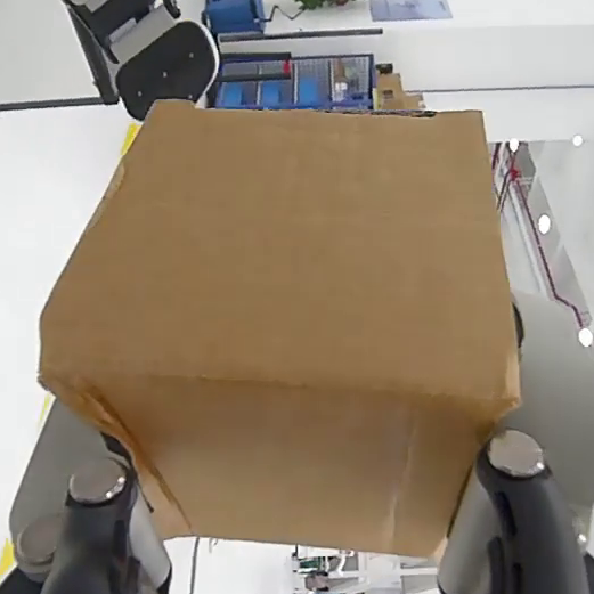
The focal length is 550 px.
Give me the depth of the carton.
(1) 9.2 centimeters
(2) 17.0 centimeters
(3) 5.0 centimeters
1
is the carton thinner than 20 centimeters across
(1) No
(2) Yes
2
